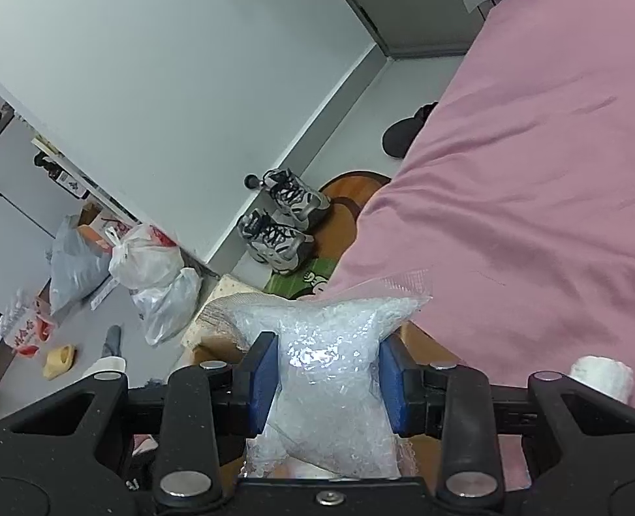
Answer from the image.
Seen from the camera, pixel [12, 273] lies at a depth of 204cm.
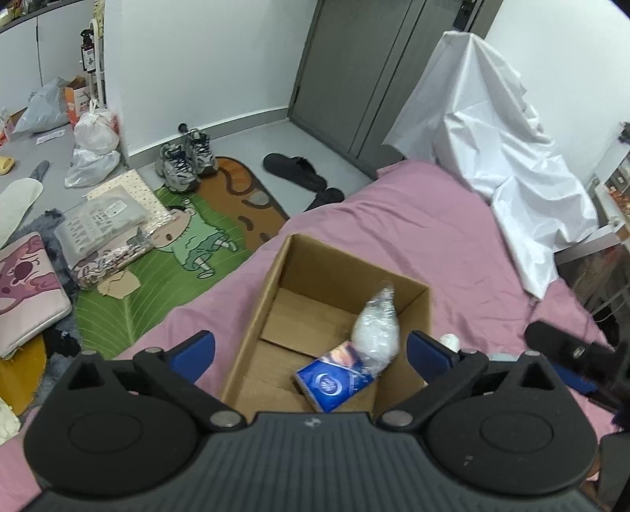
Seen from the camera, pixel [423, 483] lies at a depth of 4cm.
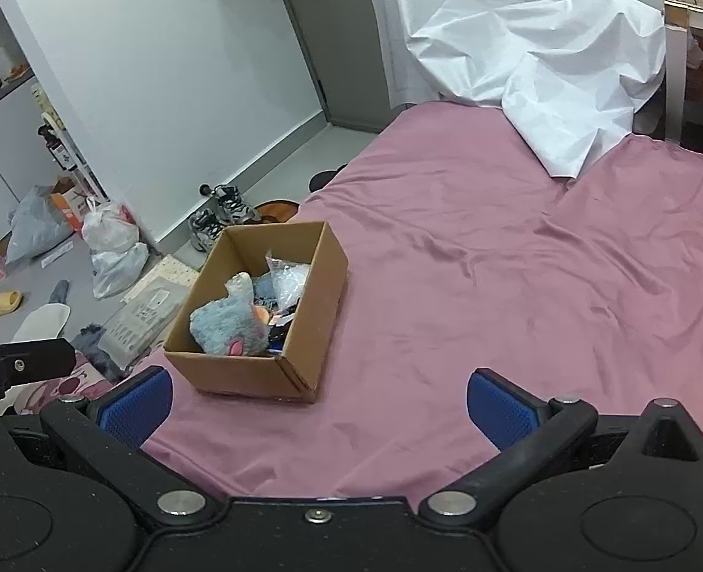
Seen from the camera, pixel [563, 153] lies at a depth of 61cm.
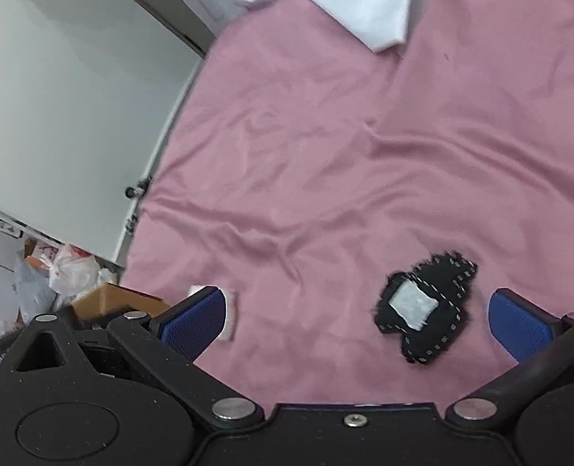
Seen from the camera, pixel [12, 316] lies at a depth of 208cm.
